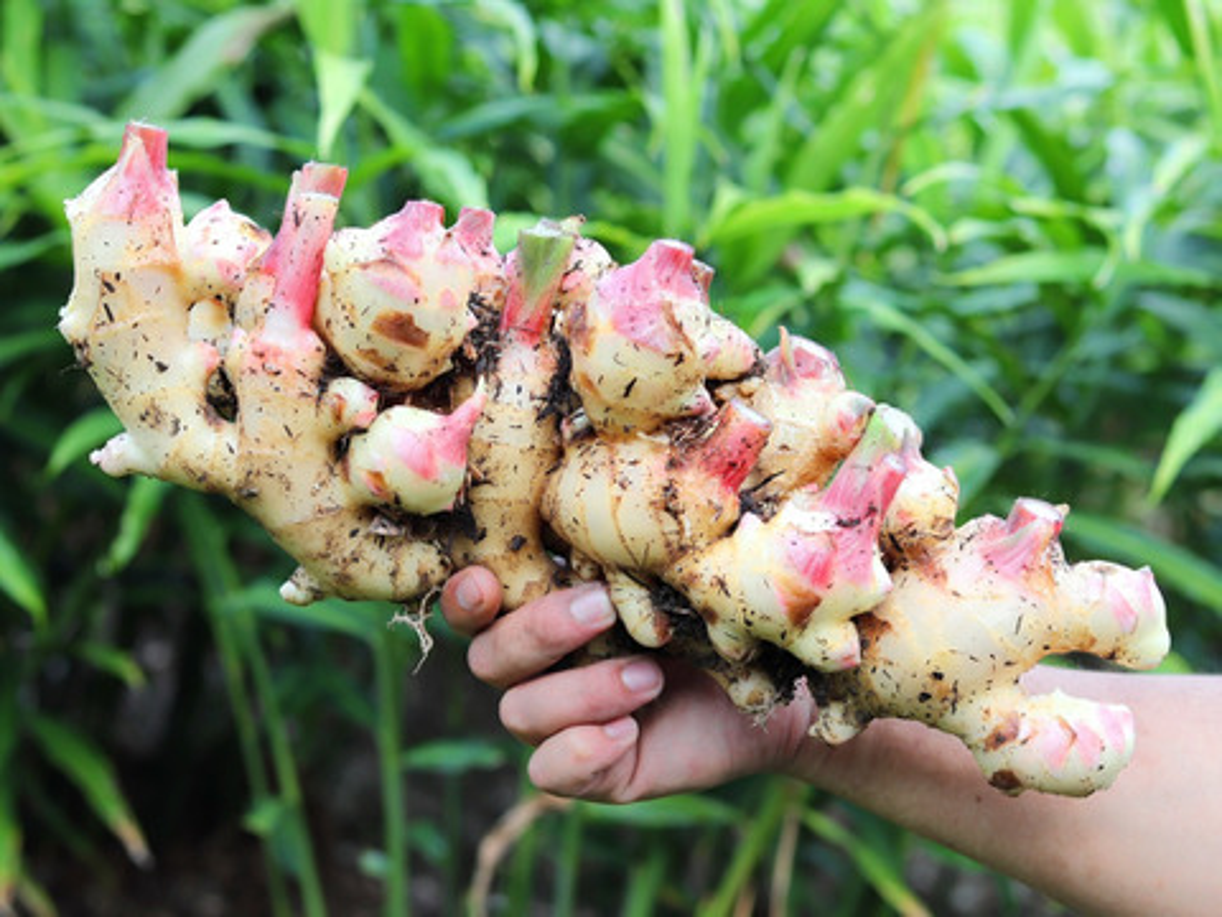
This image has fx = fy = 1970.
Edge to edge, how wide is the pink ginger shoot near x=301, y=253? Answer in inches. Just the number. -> 0.5
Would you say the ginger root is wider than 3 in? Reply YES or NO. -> YES
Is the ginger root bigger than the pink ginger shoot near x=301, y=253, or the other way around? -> ginger root
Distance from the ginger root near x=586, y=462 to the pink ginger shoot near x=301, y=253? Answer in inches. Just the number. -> 3.6
